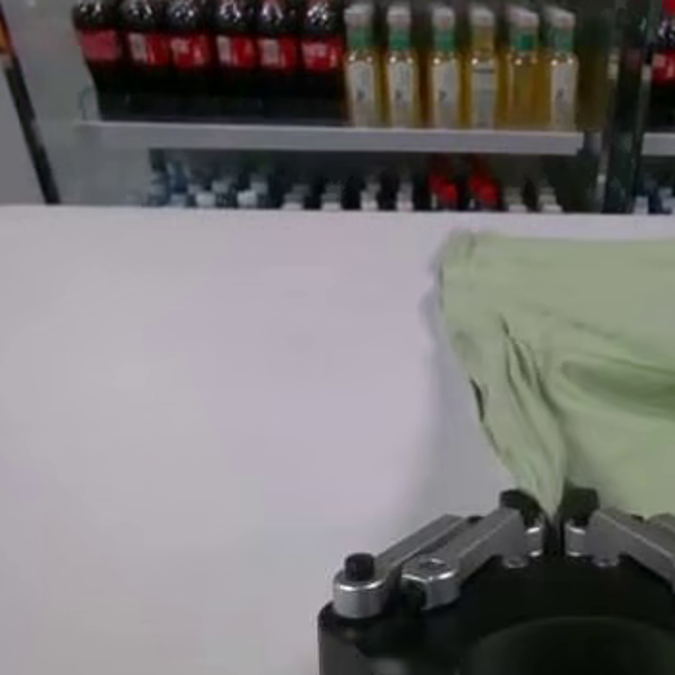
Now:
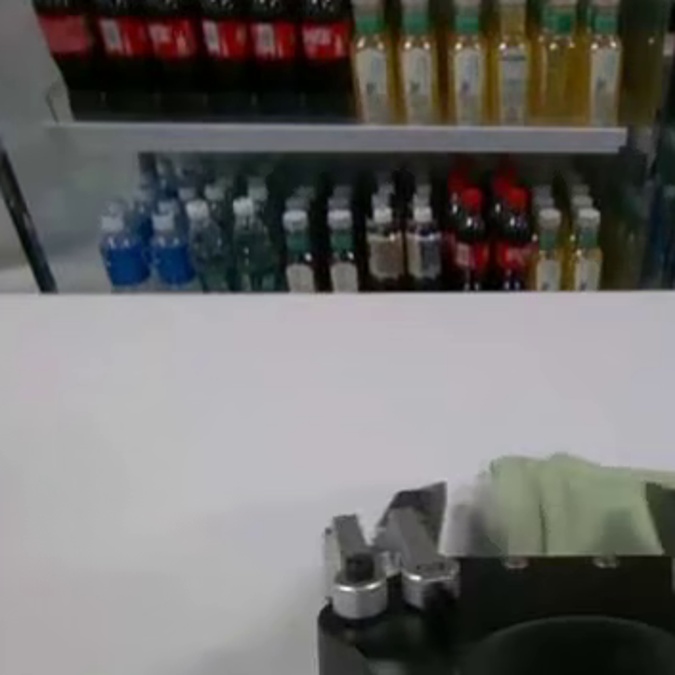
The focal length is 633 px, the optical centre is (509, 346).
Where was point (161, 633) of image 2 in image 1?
[219, 356]
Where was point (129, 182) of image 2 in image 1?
[143, 178]
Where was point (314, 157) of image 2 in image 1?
[310, 156]
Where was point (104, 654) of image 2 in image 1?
[186, 363]
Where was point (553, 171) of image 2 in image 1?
[523, 174]
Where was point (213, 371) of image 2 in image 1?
[242, 249]
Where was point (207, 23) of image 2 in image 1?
[220, 38]
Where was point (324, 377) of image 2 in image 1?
[319, 254]
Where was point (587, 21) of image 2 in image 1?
[548, 41]
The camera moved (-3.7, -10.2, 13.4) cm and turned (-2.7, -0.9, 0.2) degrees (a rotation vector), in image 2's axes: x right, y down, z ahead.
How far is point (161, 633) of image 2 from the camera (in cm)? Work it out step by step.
Same point in image 1: (219, 356)
Lens distortion: small
Without the rotation = (219, 356) rotated by (2.7, 0.9, -0.2) degrees = (231, 327)
Shift in y = 327 - 633 = -306 px
Pixels from centre = 327 - 346 = -19 px
Depth = (focal length × move down - pixels from centre × move ahead) / shift = (633 × (-10.2) - (-19) × 13.4) / (-306) = (-6456.6 - (-254.6)) / (-306) = -6202 / (-306) = 20.3 cm
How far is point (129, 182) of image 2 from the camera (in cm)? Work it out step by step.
Same point in image 1: (143, 178)
Lens distortion: small
Without the rotation = (143, 178) rotated by (2.7, 0.9, -0.2) degrees = (151, 149)
Shift in y = 149 - 182 = -33 px
Pixels from centre = 149 - 346 = -197 px
Depth = (focal length × move down - pixels from centre × move ahead) / shift = (633 × (-10.2) - (-197) × 13.4) / (-33) = (-6456.6 - (-2639.8)) / (-33) = -3816.8 / (-33) = 115.7 cm
